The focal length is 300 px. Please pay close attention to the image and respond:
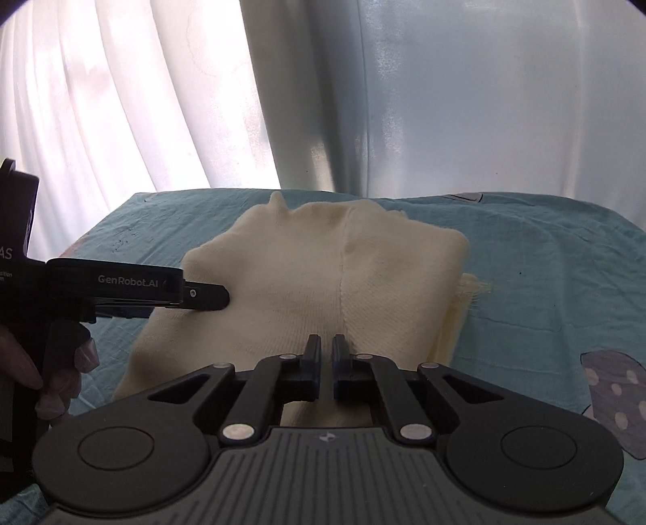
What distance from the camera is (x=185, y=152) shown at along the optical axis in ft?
1.779

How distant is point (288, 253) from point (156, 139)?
53.9 centimetres

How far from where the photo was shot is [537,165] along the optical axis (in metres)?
0.346

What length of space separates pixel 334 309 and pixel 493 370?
112 mm

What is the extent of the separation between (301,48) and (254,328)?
1.307 feet

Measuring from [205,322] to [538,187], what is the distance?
1.551 feet

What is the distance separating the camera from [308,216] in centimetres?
26.0

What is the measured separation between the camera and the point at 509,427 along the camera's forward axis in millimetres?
52

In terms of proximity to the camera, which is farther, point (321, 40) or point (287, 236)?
point (321, 40)

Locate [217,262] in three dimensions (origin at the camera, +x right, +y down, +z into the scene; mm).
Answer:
(-86, -10, 232)

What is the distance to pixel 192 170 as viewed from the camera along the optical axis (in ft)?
1.865

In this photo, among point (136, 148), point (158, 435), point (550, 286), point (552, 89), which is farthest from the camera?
point (136, 148)

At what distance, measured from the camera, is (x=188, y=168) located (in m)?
0.567

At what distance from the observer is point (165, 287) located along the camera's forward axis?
15.6 centimetres

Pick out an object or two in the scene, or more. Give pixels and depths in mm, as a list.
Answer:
- teal sheet [545,282]: 207 mm

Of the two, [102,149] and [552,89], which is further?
[102,149]

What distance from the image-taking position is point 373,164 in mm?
460

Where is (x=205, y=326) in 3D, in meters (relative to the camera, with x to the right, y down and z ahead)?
(-0.074, 0.032, 0.175)
